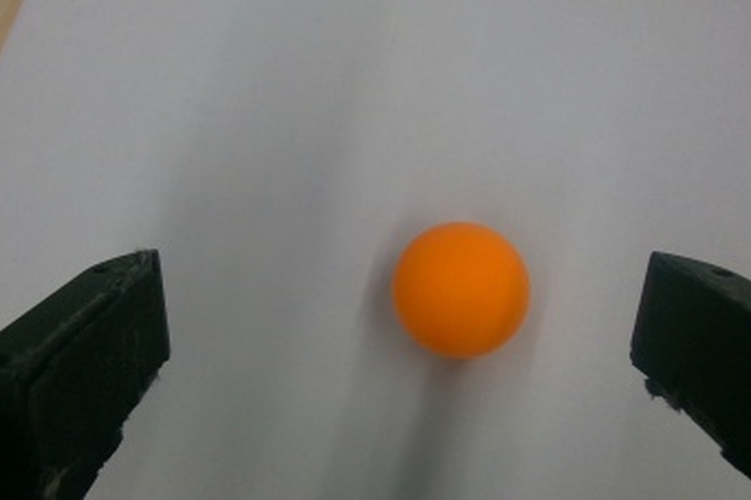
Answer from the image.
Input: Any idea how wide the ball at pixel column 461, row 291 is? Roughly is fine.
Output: about 0.04 m
